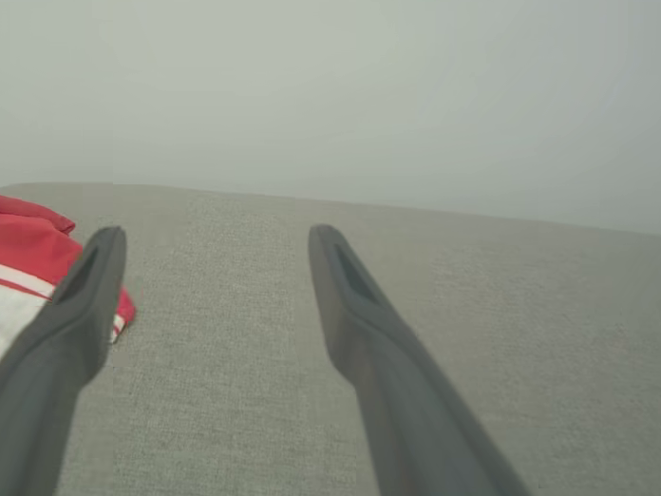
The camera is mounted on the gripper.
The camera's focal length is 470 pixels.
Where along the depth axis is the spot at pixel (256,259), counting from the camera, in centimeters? about 38 cm
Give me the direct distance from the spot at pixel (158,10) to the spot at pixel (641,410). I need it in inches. about 24 in
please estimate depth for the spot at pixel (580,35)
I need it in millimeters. about 620 mm
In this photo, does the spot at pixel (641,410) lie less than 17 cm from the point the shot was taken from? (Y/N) N
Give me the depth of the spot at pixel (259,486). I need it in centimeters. about 23 cm
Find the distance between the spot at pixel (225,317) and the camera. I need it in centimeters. about 31 cm
